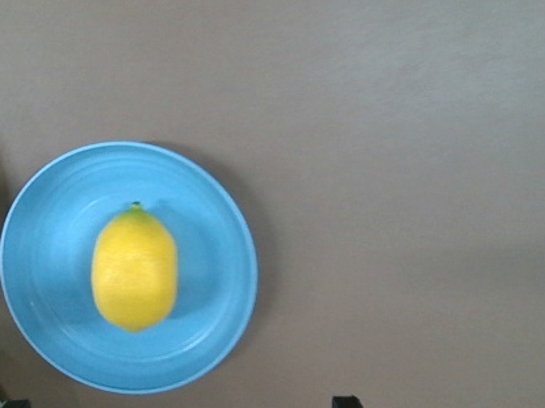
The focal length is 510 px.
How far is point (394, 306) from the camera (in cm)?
39.2
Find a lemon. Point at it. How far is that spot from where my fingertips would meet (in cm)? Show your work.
Where the fingertips would meet: pixel (183, 404), depth ≈ 16.4 cm
Lemon: pixel (133, 260), depth ≈ 33.9 cm
Forward = object depth - fingertip depth = 33.9 - 16.4 = 17.5 cm
Right of the fingertips ≈ -4.5 cm
Down from the fingertips ≈ -3.3 cm
Distance = √(forward² + right² + down²) = √(17.5² + (-4.5)² + (-3.3)²) = 18.4 cm
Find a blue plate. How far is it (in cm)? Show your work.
Location: (58, 217)
Edge pixels: (0, 267), (256, 267)
Size in the image = 256 - 0 = 256 px
Physical size ≈ 19.7 cm
Distance = focal length · physical size / size in the image = 510 · 19.7 / 256 = 39.2 cm
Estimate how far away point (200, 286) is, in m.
0.40
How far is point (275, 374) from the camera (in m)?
0.41
